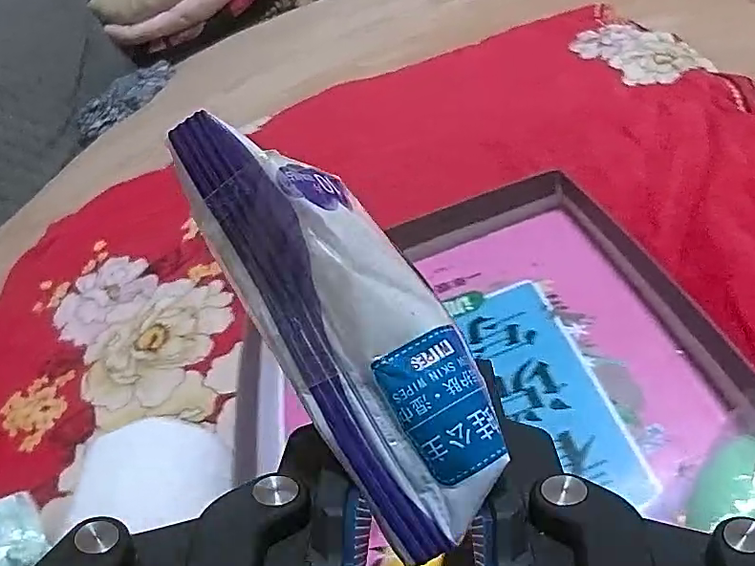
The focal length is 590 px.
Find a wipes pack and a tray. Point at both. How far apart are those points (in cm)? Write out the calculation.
Wipes pack: at (330, 324), depth ≈ 8.3 cm
Tray: at (660, 328), depth ≈ 28.5 cm
Offset across the image ≈ 14.1 cm
Depth offset = 28.5 − 8.3 = 20.2 cm
Total distance = √(offset across the image² + depth offset²) = √(14.1² + 20.2²) = 24.6 cm
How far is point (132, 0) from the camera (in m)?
1.739
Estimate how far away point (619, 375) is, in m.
0.269
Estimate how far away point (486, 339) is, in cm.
31.9
